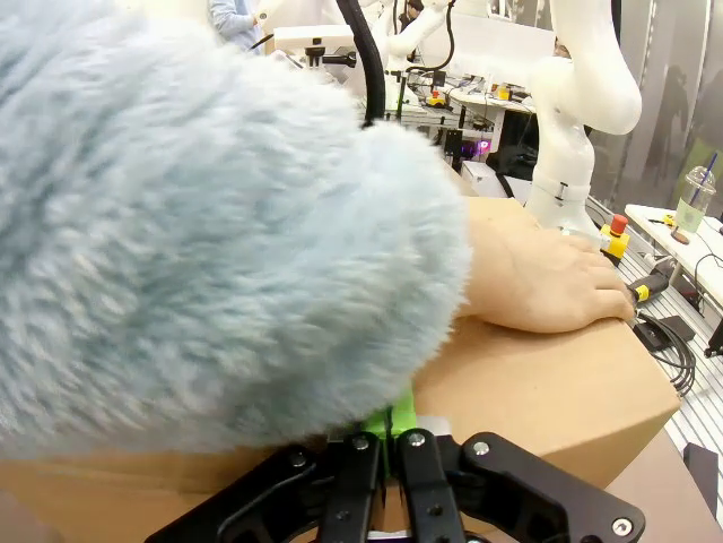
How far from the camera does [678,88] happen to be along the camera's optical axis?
2.15 metres

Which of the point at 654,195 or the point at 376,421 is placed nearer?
the point at 376,421

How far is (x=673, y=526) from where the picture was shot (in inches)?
7.89

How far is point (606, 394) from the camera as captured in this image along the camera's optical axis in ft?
0.56

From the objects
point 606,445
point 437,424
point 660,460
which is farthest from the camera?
point 660,460

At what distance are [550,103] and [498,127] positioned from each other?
1.72 metres

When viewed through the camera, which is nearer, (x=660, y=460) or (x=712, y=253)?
(x=660, y=460)

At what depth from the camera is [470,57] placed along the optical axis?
6.386 feet

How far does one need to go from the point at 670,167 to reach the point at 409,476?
3464 mm

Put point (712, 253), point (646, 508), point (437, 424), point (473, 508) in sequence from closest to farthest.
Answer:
point (473, 508), point (437, 424), point (646, 508), point (712, 253)

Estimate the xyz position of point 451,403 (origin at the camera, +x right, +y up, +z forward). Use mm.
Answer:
(35, -48, 165)

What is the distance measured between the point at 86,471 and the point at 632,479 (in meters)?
0.34

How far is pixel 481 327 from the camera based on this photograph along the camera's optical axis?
0.678 ft

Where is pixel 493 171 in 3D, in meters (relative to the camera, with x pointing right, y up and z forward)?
(0.673, 0.636, 2.065)

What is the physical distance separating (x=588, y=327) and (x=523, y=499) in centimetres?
16.0

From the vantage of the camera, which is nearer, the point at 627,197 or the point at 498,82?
the point at 498,82

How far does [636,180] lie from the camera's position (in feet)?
9.02

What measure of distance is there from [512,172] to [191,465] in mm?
2247

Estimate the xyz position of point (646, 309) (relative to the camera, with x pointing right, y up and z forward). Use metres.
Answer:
(0.538, -0.038, 0.660)

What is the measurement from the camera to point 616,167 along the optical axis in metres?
2.91

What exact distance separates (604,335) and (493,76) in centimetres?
217.4

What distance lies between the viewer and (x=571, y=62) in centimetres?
56.5

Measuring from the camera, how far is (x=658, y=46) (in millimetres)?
2141
